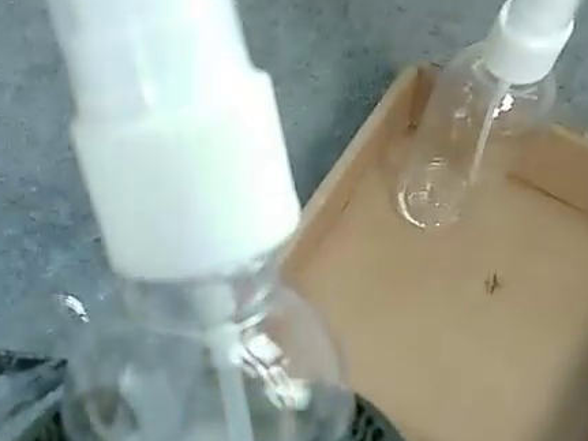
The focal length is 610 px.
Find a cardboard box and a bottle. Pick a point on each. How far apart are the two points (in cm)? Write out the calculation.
Cardboard box: at (498, 333), depth ≈ 27.1 cm
Bottle: at (491, 98), depth ≈ 21.2 cm
Gap in the image plane ≈ 9.0 cm
Depth gap = 27.1 - 21.2 = 5.9 cm
Total distance = √(gap in the image plane² + depth gap²) = √(9.0² + 5.9²) = 10.8 cm
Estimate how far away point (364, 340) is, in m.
0.27
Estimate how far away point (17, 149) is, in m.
0.32
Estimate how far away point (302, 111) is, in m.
0.32
